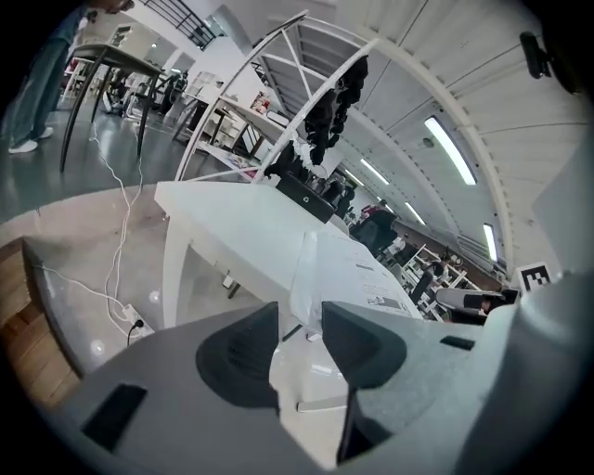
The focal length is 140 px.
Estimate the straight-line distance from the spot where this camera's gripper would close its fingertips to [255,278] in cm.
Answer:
5.3

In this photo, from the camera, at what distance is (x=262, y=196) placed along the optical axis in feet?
1.045

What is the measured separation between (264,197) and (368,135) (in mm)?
3884

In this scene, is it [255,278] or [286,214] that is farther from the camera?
[286,214]

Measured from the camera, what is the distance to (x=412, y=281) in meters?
2.003

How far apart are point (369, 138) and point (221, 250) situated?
411.0 cm

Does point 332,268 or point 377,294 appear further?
point 332,268

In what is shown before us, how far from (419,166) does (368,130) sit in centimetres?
144.1

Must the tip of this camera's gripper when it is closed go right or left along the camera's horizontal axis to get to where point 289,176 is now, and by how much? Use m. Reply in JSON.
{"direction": "left", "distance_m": 0.046}

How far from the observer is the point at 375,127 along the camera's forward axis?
2.373 metres

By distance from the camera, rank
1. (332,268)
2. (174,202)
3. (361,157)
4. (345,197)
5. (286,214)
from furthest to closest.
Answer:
1. (361,157)
2. (345,197)
3. (286,214)
4. (332,268)
5. (174,202)

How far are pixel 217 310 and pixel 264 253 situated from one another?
834 mm

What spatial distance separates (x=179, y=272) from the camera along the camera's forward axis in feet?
0.589

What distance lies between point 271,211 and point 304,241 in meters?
0.092

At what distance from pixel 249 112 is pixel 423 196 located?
4.559 m

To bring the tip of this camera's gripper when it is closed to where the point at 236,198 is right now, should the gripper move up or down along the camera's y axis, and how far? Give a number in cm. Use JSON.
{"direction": "up", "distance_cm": 11.0}

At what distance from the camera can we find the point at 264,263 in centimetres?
13.6

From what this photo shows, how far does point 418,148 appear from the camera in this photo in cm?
200.9

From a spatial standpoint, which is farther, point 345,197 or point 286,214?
point 345,197

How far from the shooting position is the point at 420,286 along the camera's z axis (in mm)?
1236

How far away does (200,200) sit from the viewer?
14.6 cm

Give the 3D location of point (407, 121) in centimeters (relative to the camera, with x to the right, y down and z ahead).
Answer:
(185.7, -192.0, 163.7)

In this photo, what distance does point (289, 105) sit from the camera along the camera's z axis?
1.191 m

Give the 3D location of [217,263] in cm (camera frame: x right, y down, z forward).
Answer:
(-8.3, 3.1, 12.8)

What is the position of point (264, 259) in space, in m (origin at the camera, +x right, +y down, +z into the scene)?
(-0.036, 0.027, 0.143)

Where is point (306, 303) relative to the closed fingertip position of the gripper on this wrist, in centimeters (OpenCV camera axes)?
(-0.1, 1.8, 2.3)

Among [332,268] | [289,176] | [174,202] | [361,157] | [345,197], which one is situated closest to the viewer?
[174,202]
